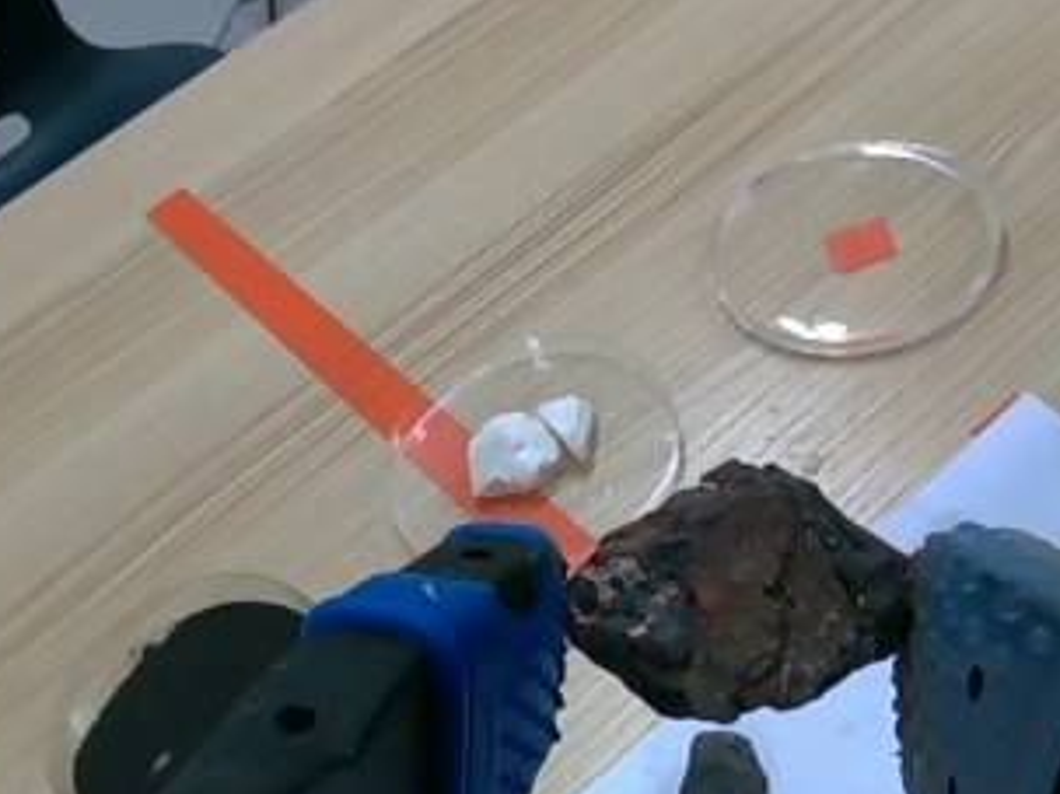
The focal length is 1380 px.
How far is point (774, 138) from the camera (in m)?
0.49
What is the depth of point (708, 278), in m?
0.46
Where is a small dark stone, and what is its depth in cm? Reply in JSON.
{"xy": [718, 788], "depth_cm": 33.4}
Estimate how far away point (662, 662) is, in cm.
14.3
